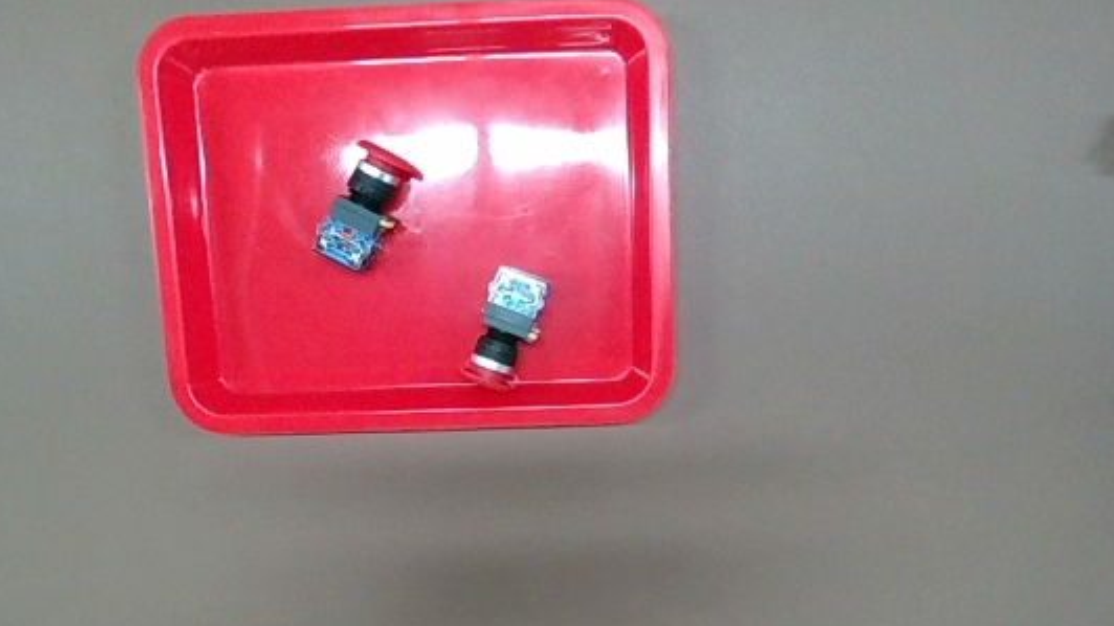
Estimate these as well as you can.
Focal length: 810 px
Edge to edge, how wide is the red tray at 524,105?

Best guess: 33.0cm.

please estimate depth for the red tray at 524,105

It's 53.0cm away.

